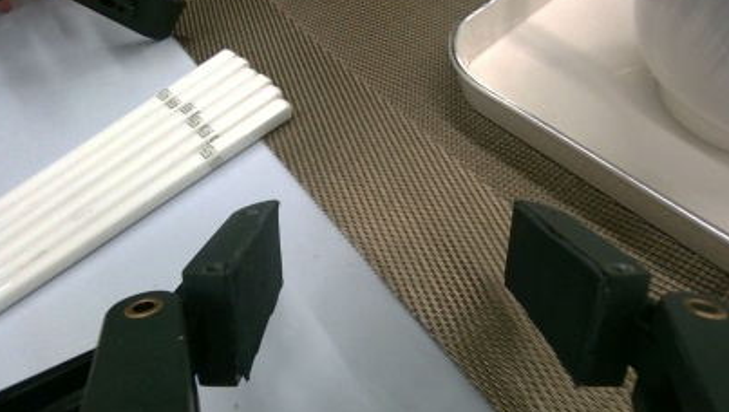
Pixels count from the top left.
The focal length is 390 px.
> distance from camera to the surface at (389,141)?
It's 14.8 cm away.
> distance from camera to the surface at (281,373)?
It's 11.0 cm away.
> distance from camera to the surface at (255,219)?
It's 8.2 cm away.
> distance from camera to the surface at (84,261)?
It's 12.9 cm away.
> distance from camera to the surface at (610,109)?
It's 14.8 cm away.
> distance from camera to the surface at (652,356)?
It's 6.1 cm away.
